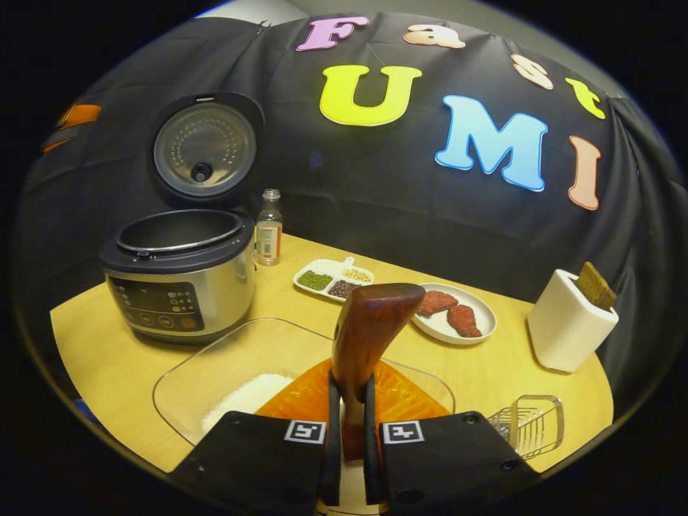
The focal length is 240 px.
Question: What is the distance between the camera and point (478, 206)? Give it in mm. Roughly is fine.
Answer: The distance from the camera to point (478, 206) is 602mm.

Question: What's the distance to point (437, 309) from the camera position? Give it in mm. Roughly is fine.
Answer: Relative to the camera, point (437, 309) sits at a depth of 427mm.

Question: How much distance separates the camera from point (185, 287)? Give it in mm. Roughly is fine.
Answer: Point (185, 287) lies at roughly 208mm from the camera.

Question: Using depth, how far is point (437, 309) from point (474, 364)? Give it in mm. Roughly is fine.
Answer: Between point (437, 309) and point (474, 364), the distance is 157mm.

Question: Could you estimate how far point (330, 314) is from the camera? Give it in mm. Roughly is fine.
Answer: Point (330, 314) appears at a camera distance of 409mm.

